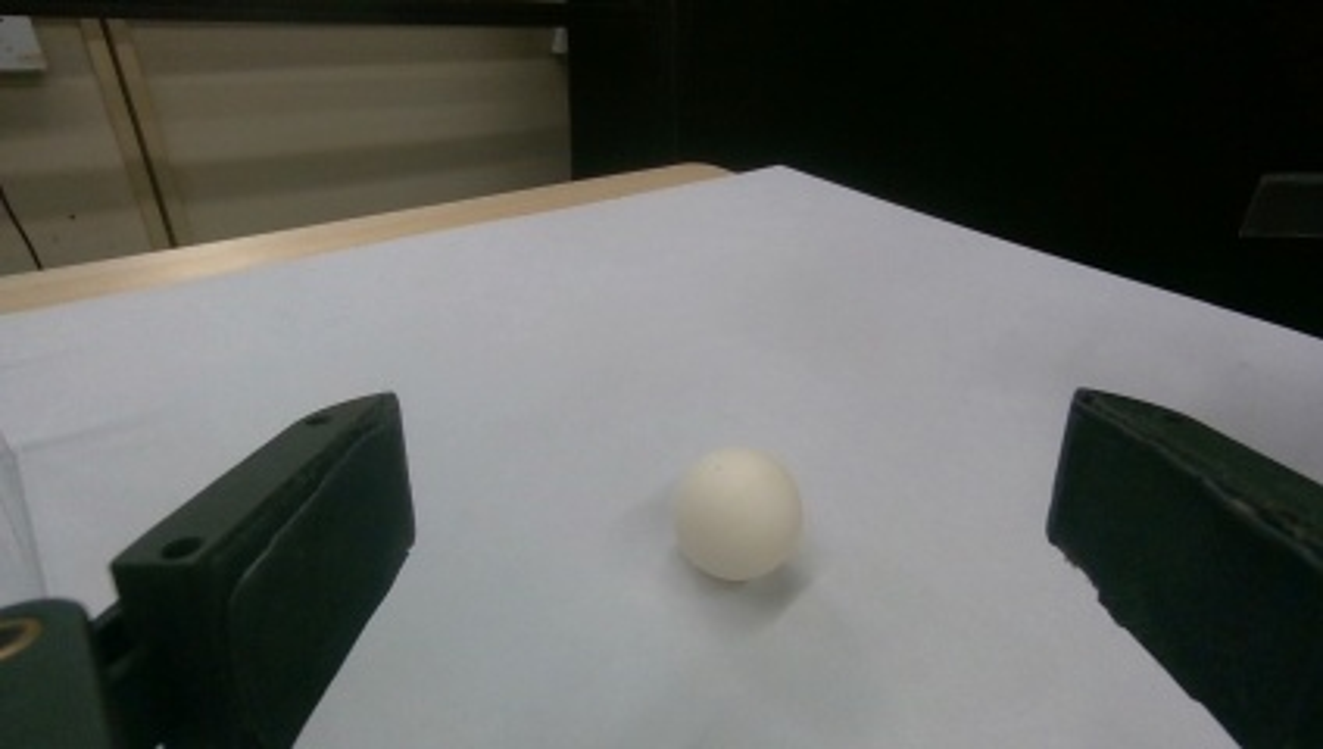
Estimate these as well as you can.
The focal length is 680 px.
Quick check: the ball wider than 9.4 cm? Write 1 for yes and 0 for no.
0

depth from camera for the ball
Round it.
The camera is separated from the ball by 19 cm.

